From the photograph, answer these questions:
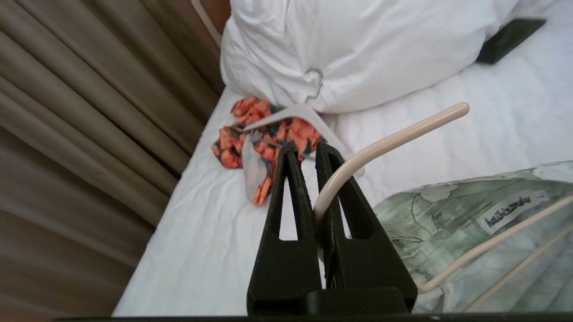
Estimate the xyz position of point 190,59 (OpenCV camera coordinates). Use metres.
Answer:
(-0.628, -0.664, 1.839)

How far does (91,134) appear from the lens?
1.31 m

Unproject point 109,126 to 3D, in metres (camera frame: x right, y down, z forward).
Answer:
(-0.850, -0.173, 1.364)

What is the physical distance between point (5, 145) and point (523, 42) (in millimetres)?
1764

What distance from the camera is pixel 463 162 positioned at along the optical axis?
1.861 ft

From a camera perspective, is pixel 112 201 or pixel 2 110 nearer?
pixel 2 110

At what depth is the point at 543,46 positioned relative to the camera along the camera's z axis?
650 mm

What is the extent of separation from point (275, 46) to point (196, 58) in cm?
122.0

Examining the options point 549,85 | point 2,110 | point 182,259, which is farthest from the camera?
point 2,110

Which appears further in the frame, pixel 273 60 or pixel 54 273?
pixel 54 273

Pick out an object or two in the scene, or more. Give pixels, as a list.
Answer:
- shirt (469,215)
- cream hanger (390,138)

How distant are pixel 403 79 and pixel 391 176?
0.25 metres

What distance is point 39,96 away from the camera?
1159 millimetres

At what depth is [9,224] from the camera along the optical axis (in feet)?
3.64

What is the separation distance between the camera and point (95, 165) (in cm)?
126.8

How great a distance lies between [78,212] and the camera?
130.8cm

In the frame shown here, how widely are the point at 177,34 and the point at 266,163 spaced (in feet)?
4.62

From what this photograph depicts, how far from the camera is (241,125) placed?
945 millimetres
